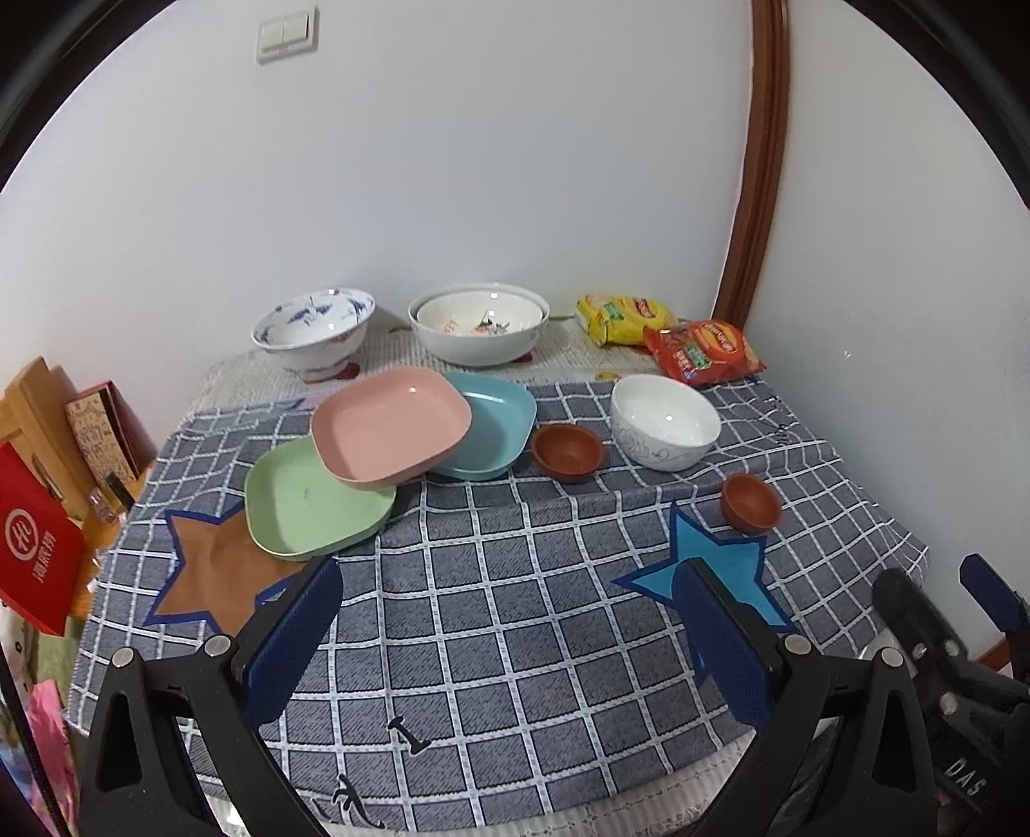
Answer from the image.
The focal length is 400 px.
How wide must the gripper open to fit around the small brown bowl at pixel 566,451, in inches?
2.9 inches
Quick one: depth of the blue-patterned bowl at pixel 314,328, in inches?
21.3 inches
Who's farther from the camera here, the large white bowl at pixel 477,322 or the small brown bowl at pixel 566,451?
the large white bowl
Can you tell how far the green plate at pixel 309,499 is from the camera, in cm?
34.8 centimeters
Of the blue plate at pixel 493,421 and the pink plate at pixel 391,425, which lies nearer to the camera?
the pink plate
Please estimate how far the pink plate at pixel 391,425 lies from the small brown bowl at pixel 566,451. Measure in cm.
17.8 centimeters
